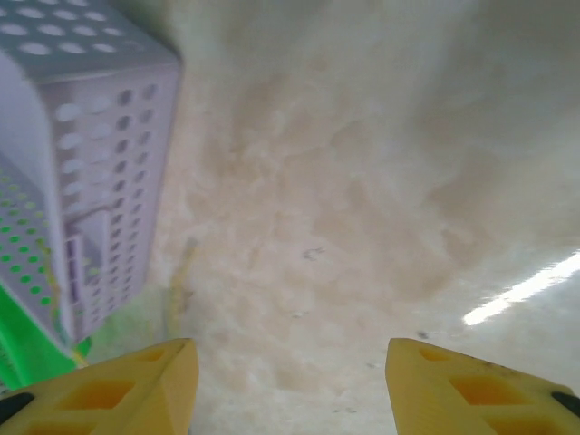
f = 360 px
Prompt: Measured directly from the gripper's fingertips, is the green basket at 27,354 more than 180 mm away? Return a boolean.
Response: true

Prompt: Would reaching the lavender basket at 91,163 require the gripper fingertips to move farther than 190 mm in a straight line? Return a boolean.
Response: false

